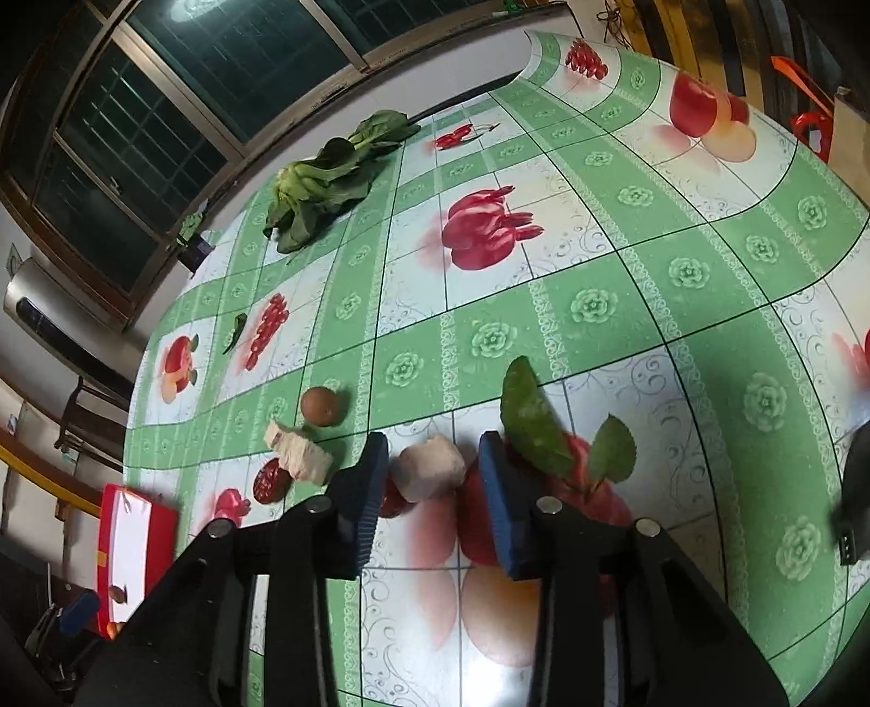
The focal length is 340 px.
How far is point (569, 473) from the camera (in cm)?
10.3
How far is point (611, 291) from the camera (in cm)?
13.0
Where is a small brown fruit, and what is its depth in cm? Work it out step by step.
Location: (321, 406)
Endpoints: (317, 386), (323, 427)
Apparent size = √((323 - 317)² + (427 - 386)²) = 41 px
Actual size ≈ 2.1 cm
Depth = focal length · actual size / apparent size = 340 · 2.1 / 41 = 17.4 cm
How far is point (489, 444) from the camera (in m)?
0.11
